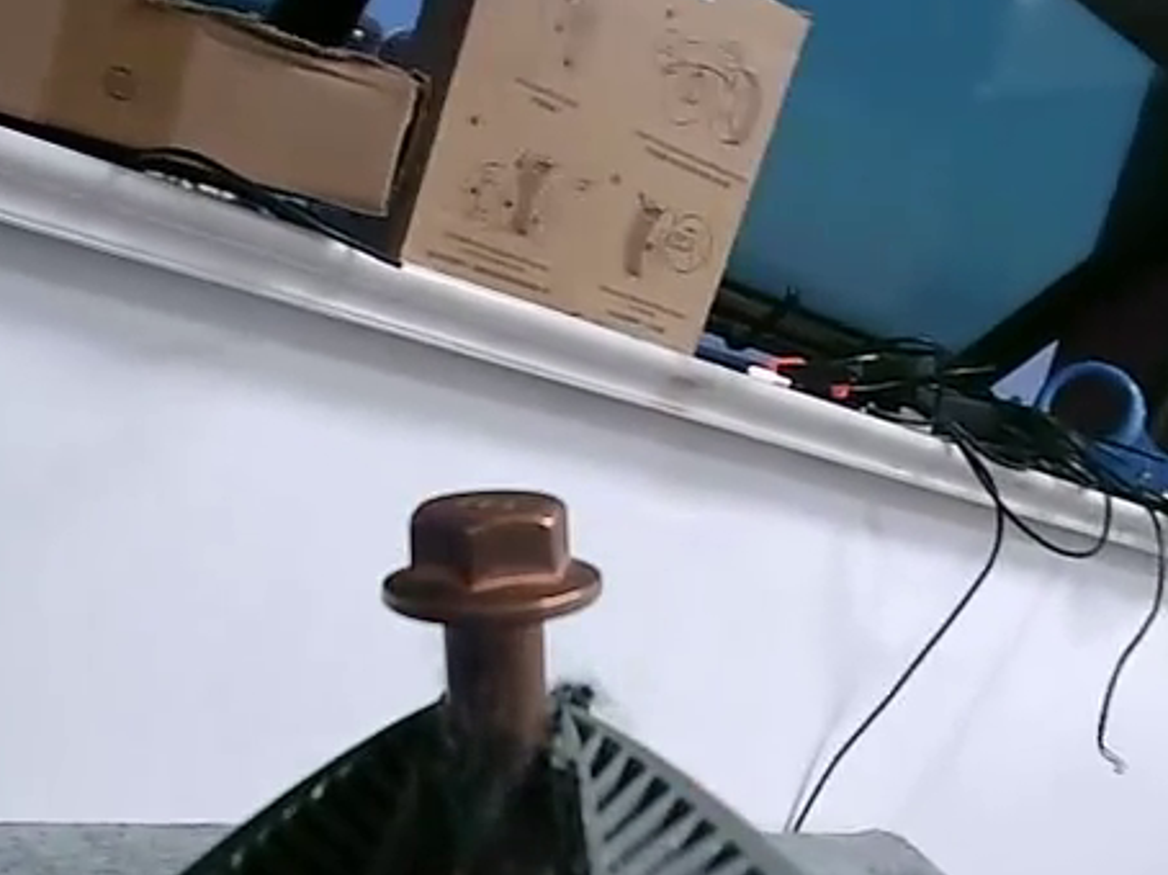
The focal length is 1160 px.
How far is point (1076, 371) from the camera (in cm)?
84.2
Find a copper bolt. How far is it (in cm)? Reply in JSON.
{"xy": [490, 572], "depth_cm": 12.3}
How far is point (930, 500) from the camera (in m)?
0.716
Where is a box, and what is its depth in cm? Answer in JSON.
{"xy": [593, 132], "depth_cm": 54.5}
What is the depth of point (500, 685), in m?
0.125
